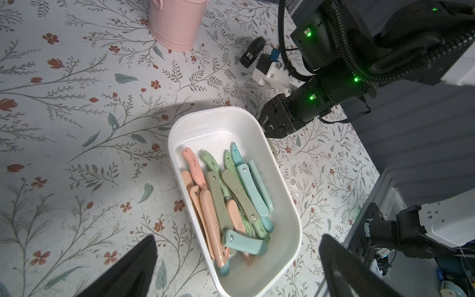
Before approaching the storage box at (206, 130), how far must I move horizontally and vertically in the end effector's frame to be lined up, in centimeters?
5.5 centimeters to the left, 2.1 centimeters down.
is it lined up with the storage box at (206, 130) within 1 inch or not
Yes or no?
No.
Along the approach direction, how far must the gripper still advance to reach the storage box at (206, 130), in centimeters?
About 22.2 centimeters.
